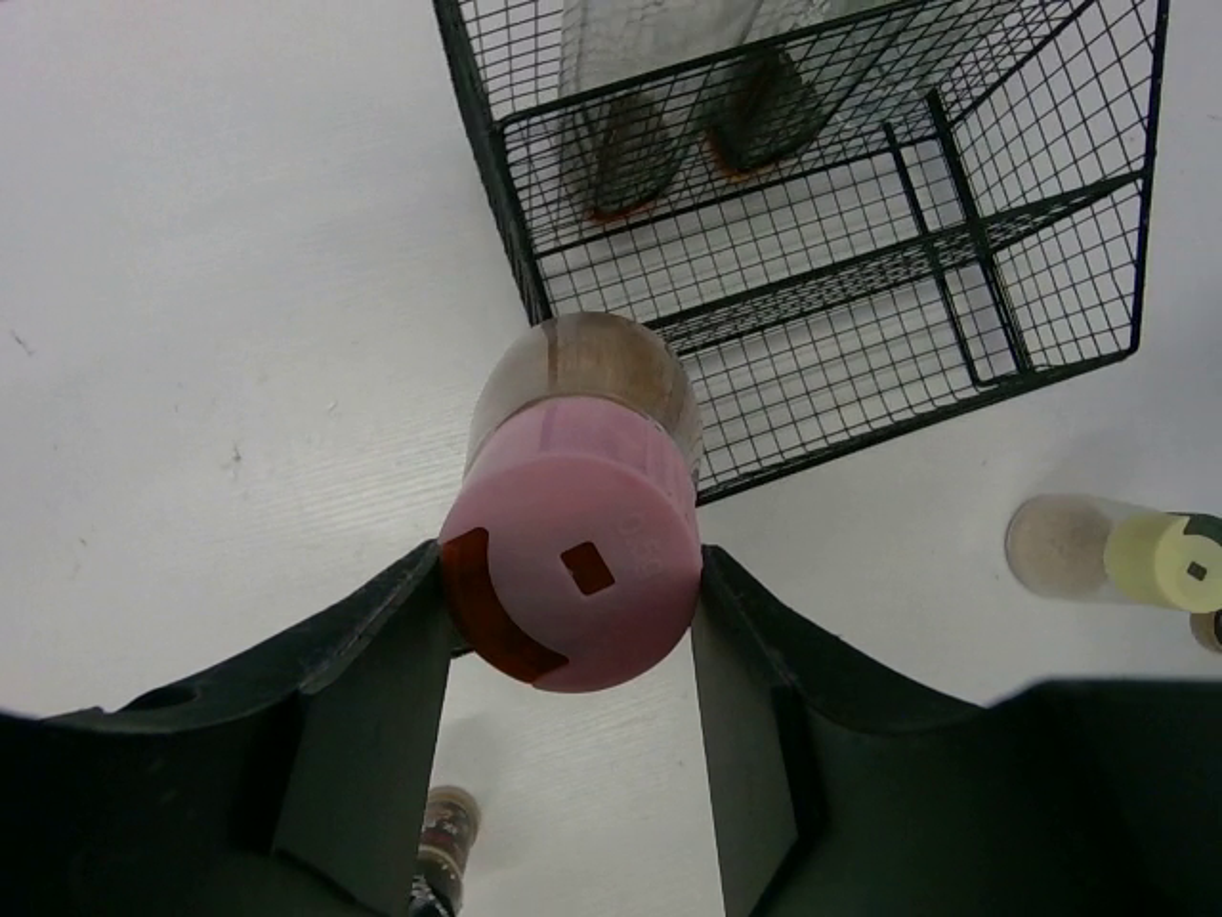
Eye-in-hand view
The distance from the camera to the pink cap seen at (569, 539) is 0.128 metres.
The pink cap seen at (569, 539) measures 0.045 metres across.
